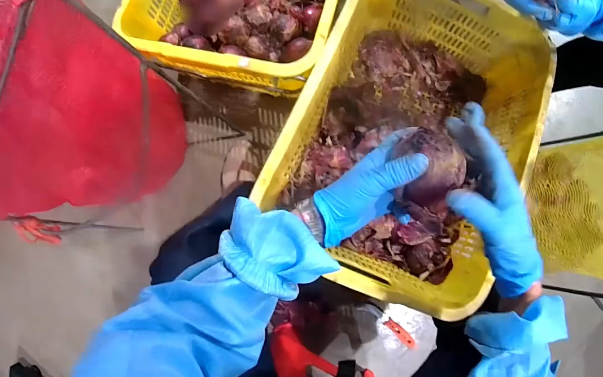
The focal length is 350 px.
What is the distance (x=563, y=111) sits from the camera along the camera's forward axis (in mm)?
808

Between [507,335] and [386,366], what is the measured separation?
62.8 centimetres

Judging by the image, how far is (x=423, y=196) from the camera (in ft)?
1.052

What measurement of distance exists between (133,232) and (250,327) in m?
0.630

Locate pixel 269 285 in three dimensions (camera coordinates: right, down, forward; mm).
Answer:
(-30, 91, 316)

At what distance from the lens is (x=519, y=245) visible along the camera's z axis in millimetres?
282

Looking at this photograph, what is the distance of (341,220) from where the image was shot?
0.336 metres

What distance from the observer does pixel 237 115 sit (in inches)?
33.33

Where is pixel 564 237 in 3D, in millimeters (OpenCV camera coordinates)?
(461, 96, 478)

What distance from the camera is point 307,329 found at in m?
0.770

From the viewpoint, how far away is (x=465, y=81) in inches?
31.11

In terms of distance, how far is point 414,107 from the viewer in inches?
31.85

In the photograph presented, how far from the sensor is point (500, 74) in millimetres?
714

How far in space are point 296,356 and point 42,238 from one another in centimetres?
54.4

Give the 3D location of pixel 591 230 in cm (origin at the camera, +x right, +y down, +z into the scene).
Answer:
(46.7, 8.0, 41.2)
